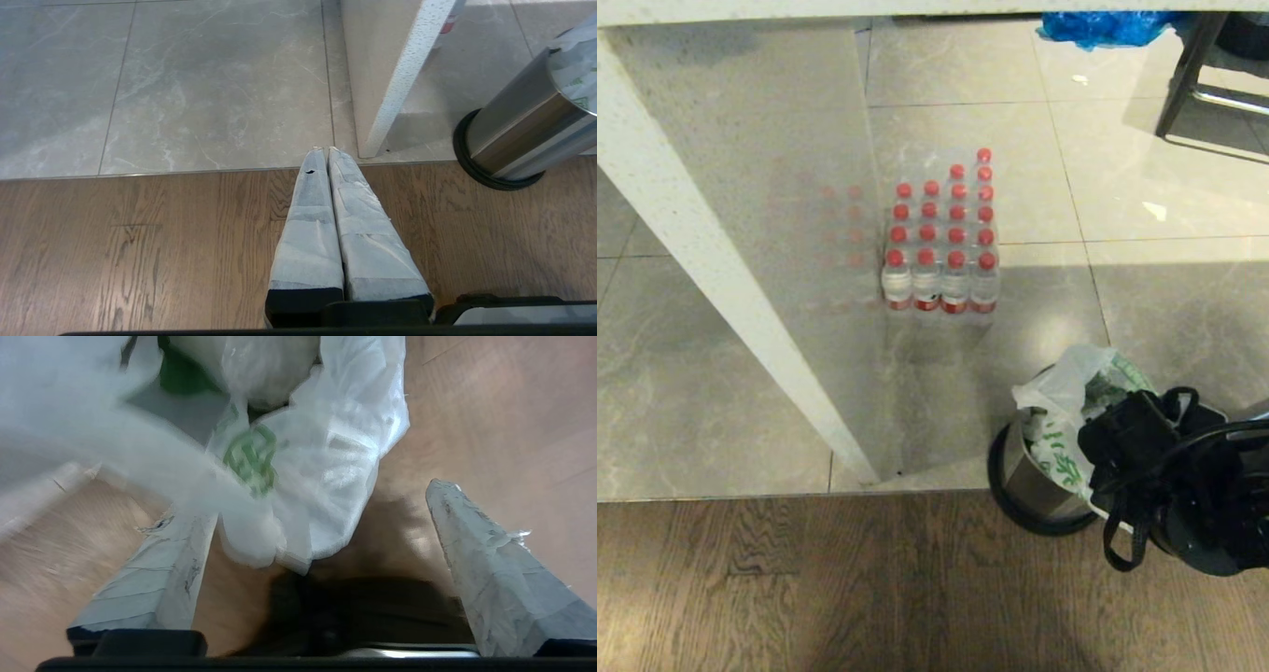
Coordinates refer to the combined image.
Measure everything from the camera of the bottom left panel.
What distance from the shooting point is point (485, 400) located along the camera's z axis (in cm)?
48.3

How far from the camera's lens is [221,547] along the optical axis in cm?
59.1

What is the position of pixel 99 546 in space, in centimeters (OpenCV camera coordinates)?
(-39.5, 8.3, 58.8)

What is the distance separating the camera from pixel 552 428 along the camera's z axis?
0.503 metres

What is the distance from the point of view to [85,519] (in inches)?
22.18

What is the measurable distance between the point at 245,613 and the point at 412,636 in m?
0.398

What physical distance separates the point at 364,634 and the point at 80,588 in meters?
0.596

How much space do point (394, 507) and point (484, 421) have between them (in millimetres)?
205

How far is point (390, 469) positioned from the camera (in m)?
0.527

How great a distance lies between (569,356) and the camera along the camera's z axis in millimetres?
458

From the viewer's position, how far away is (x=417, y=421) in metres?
0.495

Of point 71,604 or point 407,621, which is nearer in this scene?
point 407,621

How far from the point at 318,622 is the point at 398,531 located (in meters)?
0.260

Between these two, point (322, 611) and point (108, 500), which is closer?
point (322, 611)

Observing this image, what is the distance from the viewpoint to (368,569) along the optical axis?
0.621 meters

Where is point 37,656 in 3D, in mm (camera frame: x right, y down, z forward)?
(-616, 356, 700)

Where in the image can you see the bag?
[322,476]

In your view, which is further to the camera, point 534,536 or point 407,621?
point 534,536
